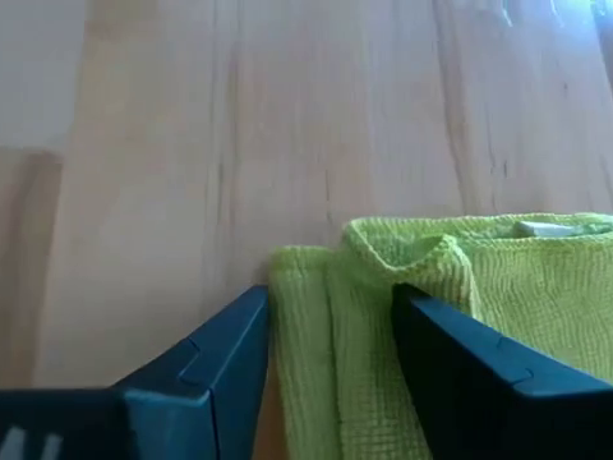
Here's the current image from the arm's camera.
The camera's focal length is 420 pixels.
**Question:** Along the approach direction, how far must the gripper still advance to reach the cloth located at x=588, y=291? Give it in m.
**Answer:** That'd be 0.024 m.

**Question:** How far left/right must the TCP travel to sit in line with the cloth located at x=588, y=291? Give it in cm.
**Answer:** Should be 8.6 cm right.

